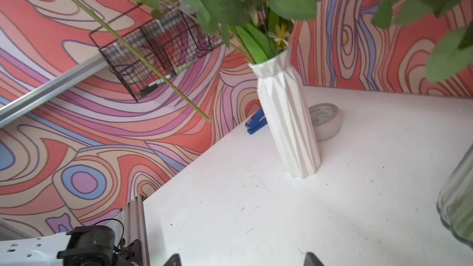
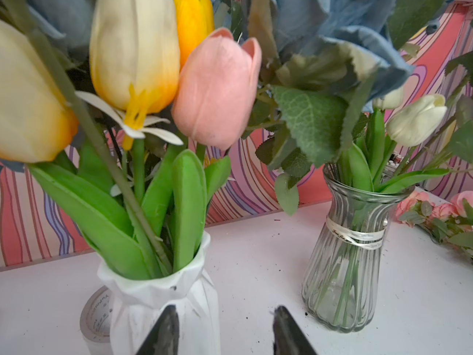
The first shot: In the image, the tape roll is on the right.
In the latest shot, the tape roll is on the left.
